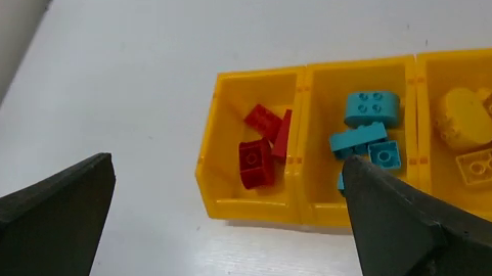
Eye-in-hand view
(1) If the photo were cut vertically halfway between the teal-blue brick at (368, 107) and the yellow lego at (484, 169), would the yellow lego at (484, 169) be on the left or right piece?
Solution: right
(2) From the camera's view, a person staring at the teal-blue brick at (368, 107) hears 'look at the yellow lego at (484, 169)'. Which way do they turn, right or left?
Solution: right
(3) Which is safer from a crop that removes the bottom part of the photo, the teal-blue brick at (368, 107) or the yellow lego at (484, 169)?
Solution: the teal-blue brick
